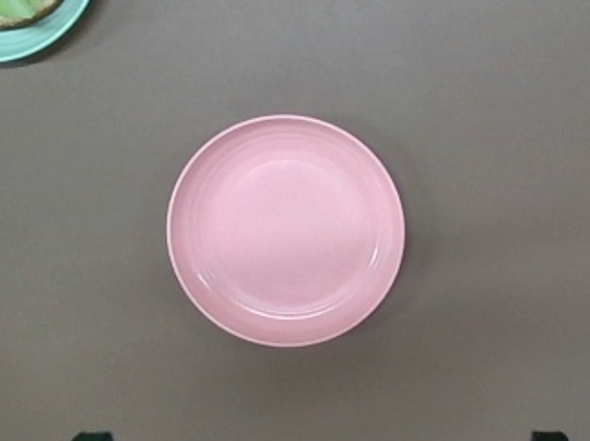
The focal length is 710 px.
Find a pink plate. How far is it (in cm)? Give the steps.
Position in the image: (284, 227)
Opposite edges: (167, 231), (403, 231)
Span in pixels = 403 - 167 = 236 px
True span ≈ 19.8 cm
Depth = focal length * true span / span in pixels = 710 * 19.8 / 236 = 59.6 cm
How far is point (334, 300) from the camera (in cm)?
61.7
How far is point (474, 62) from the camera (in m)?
0.594
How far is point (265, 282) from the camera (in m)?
0.615
